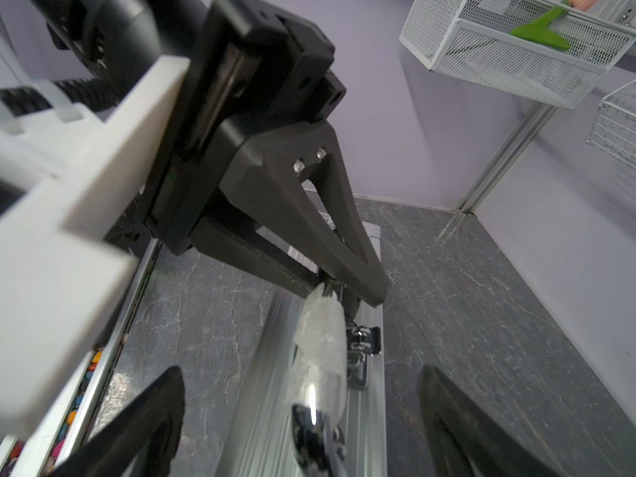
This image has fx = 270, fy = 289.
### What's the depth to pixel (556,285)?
55.7 centimeters

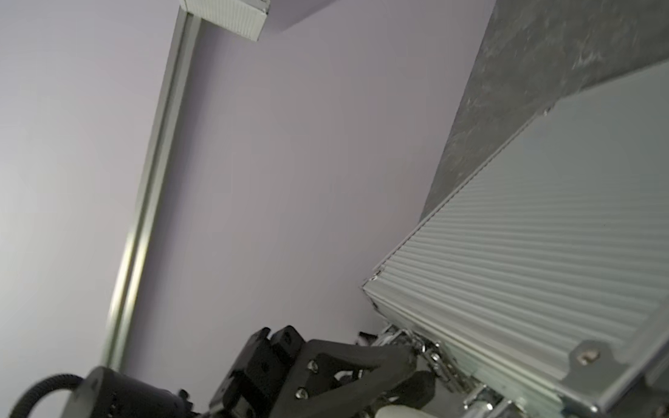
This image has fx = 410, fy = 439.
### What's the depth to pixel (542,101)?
41.6 centimeters

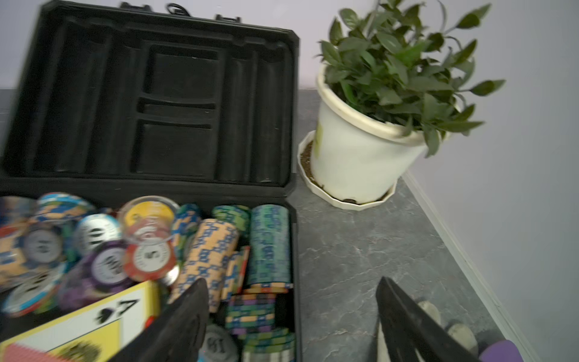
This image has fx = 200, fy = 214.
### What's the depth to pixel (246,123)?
27.5 centimeters

